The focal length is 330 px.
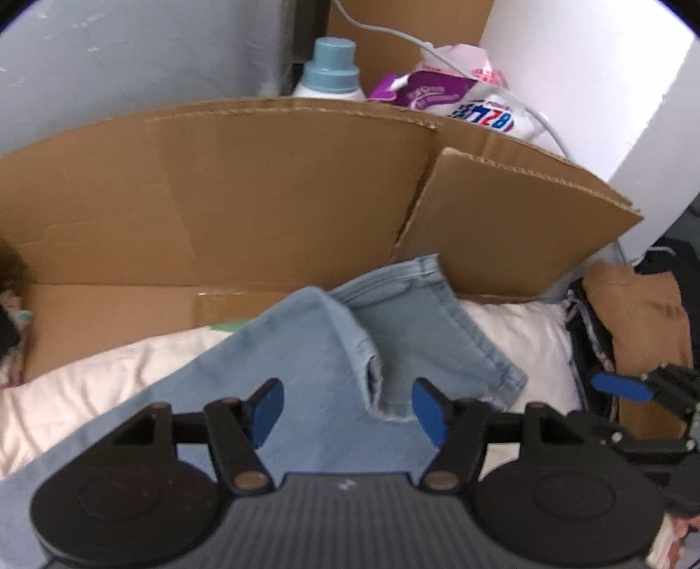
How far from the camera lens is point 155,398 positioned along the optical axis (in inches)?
9.43

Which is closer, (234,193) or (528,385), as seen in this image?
(234,193)

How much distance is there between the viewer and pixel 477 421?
0.080m

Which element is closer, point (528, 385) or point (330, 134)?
point (330, 134)

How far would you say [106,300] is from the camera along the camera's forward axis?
0.927 ft

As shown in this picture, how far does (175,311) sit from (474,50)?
0.460 metres

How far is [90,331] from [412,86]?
0.380 m

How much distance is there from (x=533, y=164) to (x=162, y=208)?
319mm

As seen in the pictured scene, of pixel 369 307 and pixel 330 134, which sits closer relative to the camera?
pixel 330 134

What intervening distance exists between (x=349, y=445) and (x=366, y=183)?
21.7cm

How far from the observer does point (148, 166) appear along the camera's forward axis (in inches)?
8.18

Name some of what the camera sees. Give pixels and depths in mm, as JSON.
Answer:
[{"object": "refill pouch", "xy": [473, 104], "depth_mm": 227}, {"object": "detergent bottle", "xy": [330, 65], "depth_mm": 229}, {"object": "flattened cardboard box", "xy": [285, 187], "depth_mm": 242}, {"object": "cream bedsheet", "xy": [88, 385], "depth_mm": 225}]

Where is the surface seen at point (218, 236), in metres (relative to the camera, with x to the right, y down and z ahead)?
(-0.121, -0.056, 0.278)

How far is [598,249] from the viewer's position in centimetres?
26.6

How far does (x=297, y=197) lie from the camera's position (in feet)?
0.823

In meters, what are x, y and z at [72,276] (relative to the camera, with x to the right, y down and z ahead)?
(-0.347, -0.026, 0.294)

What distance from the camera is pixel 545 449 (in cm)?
6.1

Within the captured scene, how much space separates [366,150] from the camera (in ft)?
0.704
